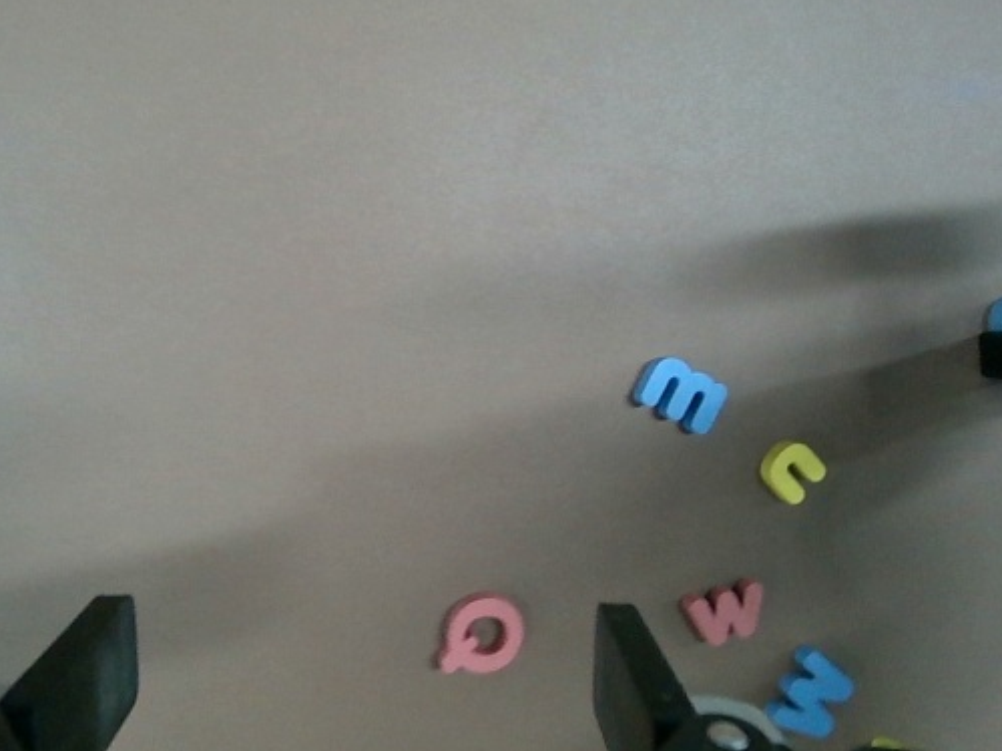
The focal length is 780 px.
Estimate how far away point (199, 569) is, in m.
0.309
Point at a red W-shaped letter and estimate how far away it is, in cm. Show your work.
Pixel: (719, 613)
Opposite edges: (689, 624), (761, 605)
Size in pixels = √((761 − 689)² + (624 − 605)²) = 74 px
Real size ≈ 3.5 cm
Depth = focal length × real size ÷ size in pixels = 780 × 3.5 ÷ 74 = 36.9 cm
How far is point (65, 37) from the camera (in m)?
0.285
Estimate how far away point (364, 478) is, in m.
0.319
